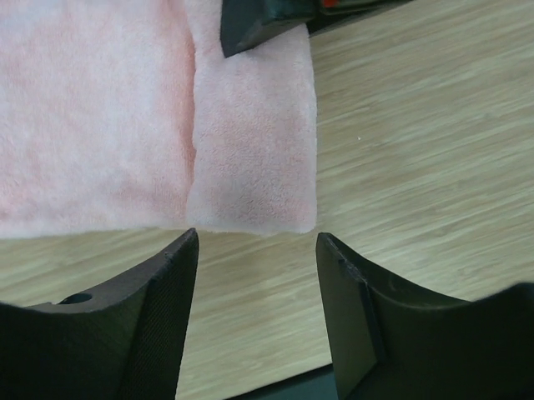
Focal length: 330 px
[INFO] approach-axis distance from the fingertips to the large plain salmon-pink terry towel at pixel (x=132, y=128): 93 mm
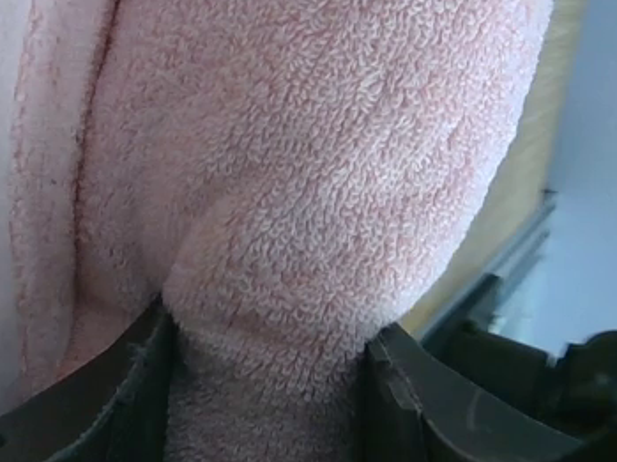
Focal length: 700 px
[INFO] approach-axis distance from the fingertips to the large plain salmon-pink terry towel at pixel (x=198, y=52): 15 mm
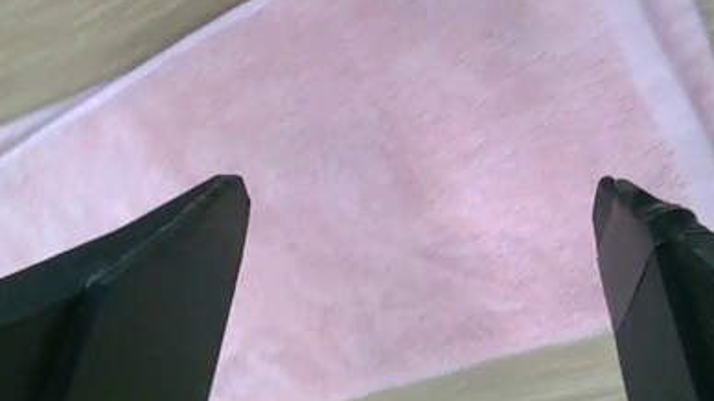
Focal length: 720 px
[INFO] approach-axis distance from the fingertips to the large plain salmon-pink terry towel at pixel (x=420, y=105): 105 mm
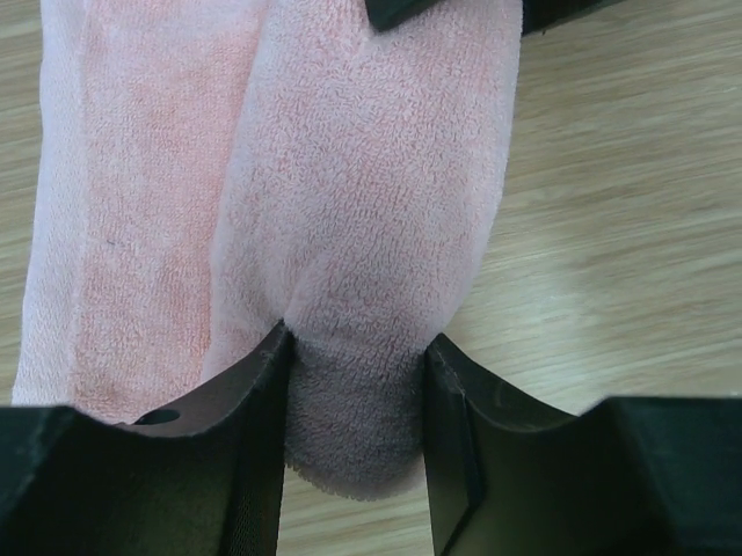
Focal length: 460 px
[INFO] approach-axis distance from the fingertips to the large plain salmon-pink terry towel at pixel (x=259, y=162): 23 mm
